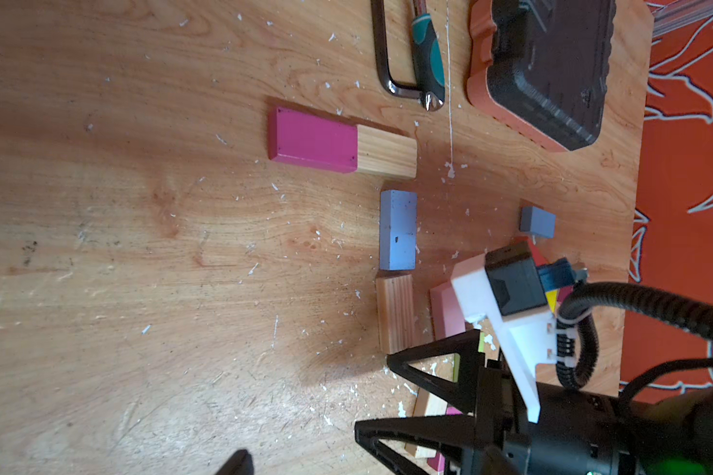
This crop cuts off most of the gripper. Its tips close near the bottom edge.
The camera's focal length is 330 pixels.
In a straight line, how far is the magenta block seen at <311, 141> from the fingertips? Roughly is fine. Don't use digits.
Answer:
Eighteen centimetres.
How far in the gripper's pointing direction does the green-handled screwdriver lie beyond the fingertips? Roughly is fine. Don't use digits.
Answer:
Twenty-five centimetres.
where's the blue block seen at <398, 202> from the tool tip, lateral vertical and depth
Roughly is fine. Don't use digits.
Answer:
Right by three centimetres / up by two centimetres / forward by twenty centimetres.
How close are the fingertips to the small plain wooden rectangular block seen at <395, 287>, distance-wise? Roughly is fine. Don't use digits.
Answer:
Eighteen centimetres.
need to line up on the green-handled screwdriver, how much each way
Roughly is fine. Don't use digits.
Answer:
Right by five centimetres / up by twelve centimetres.
